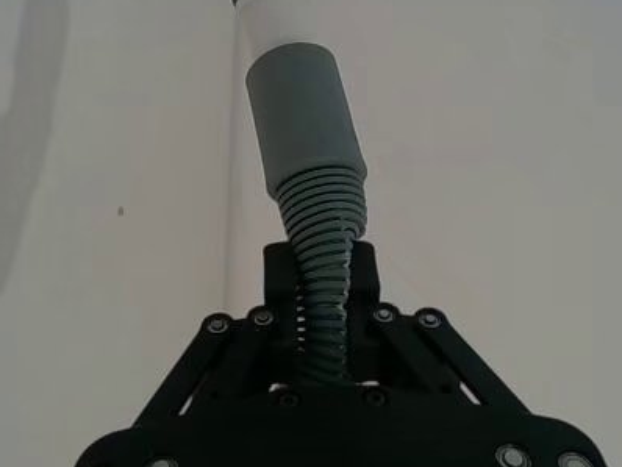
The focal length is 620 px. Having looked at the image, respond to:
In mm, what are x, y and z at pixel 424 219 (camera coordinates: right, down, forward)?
(78, -10, 428)

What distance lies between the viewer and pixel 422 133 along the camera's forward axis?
42.6 cm

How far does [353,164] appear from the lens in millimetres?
167

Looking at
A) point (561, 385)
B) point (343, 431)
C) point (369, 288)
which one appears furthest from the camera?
point (561, 385)

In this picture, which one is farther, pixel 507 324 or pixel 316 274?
pixel 507 324

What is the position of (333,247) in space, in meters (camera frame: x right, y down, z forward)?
(0.006, 0.003, 0.161)

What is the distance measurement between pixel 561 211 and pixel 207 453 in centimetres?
35.3

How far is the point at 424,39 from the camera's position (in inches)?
16.73

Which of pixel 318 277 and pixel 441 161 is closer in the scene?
pixel 318 277

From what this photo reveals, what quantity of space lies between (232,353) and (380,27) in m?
0.33

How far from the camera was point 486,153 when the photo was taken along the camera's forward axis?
42.5 centimetres

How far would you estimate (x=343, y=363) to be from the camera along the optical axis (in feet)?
0.51

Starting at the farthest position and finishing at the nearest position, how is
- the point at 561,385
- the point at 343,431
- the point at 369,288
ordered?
the point at 561,385, the point at 369,288, the point at 343,431

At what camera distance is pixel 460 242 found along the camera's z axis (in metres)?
0.42

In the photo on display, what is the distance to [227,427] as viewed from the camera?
0.12 metres

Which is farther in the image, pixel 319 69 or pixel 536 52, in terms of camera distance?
pixel 536 52

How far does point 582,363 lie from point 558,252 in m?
0.07

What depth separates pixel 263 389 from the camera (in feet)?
0.49

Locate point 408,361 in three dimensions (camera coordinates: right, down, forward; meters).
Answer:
(0.022, 0.029, 0.143)

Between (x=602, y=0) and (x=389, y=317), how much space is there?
14.38 inches

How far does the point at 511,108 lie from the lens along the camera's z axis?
1.390ft

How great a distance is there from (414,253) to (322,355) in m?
0.28

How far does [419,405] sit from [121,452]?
55 millimetres
